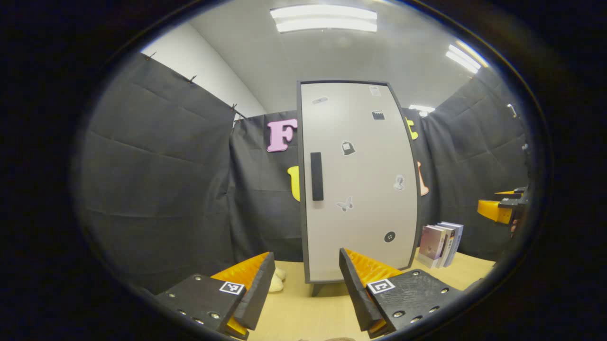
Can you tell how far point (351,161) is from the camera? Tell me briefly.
Approximately 44.4 centimetres.
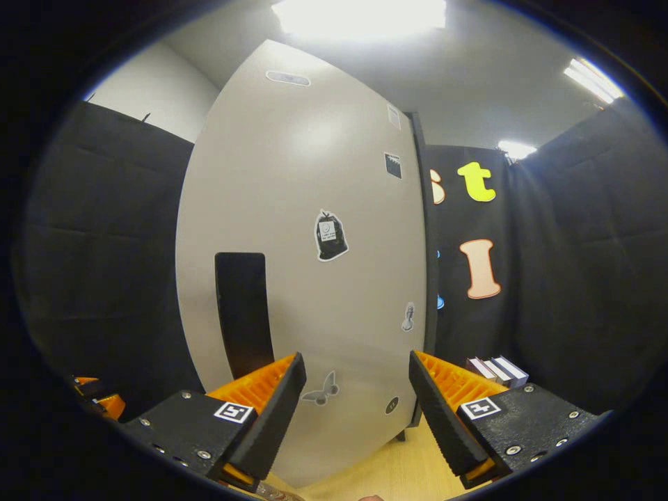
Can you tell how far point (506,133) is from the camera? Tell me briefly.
Approximately 140.1 centimetres.
